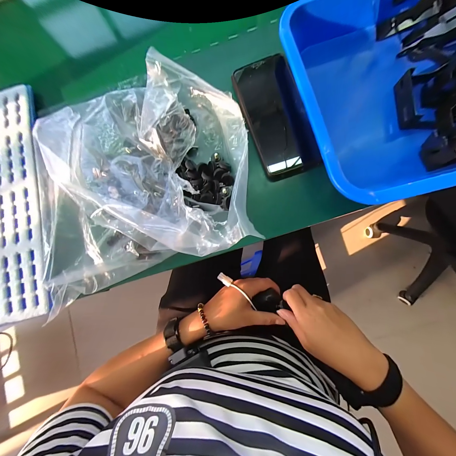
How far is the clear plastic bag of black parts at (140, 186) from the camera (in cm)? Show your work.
Edges: (154, 49), (48, 319)
Real size parallel to the image plane ≈ 34.4 cm
Apparent size = √((154 − 48)² + (319 − 49)²) = 290 px
Focal length ≈ 200 px
Distance from the camera = focal length × real size / apparent size = 200 × 34.4 / 290 = 23.7 cm
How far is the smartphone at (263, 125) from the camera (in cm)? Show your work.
Edges: (255, 61), (279, 179)
Real size parallel to the image plane ≈ 15.9 cm
Apparent size = √((279 − 255)² + (179 − 61)²) = 120 px
Distance from the camera = focal length × real size / apparent size = 200 × 15.9 / 120 = 26.5 cm
